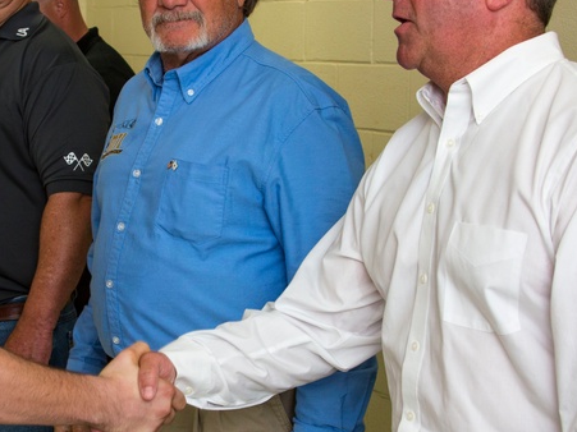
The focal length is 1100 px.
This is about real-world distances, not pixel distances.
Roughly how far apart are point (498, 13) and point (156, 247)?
2.37 feet

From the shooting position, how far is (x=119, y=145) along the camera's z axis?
6.84ft

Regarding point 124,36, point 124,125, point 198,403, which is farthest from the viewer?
point 124,36

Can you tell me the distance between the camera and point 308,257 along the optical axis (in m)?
1.79

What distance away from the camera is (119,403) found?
175 centimetres

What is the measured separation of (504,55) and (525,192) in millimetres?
216

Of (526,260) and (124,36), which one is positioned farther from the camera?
(124,36)

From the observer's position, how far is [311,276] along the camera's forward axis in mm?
1775

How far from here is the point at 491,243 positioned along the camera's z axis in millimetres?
1399

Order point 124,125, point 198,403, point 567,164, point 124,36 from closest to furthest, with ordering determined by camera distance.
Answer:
1. point 567,164
2. point 198,403
3. point 124,125
4. point 124,36

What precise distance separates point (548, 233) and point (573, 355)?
149 mm

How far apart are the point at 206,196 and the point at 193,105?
201mm

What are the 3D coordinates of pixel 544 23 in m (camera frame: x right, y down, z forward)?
(0.35, -0.26, 1.56)

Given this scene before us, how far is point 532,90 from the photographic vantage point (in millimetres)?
1466

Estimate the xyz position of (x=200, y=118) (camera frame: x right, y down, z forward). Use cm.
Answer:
(-16, -17, 195)

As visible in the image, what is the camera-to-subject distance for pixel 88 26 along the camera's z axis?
5.16 m

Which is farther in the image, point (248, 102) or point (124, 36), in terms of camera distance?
point (124, 36)

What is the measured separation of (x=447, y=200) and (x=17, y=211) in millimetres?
1249

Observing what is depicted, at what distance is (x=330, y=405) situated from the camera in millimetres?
1851

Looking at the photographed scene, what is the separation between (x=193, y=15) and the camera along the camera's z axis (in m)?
2.01

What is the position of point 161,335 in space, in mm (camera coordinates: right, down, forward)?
(-224, 211, 1928)

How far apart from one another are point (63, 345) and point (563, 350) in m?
1.47
